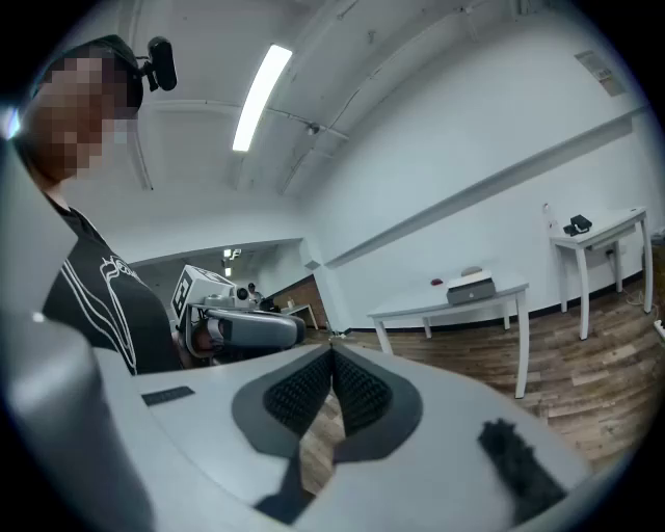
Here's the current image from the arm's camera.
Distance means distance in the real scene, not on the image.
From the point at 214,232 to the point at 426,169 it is 2.88 m.
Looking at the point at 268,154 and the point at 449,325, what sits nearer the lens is the point at 449,325.
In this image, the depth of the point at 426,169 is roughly 1.38 m.
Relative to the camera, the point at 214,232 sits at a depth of 1.99 m.
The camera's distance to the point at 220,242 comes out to 2.01 m.
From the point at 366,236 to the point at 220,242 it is 2.12 m.
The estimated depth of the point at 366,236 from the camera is 2.12 m.
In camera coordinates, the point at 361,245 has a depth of 2.23 m.
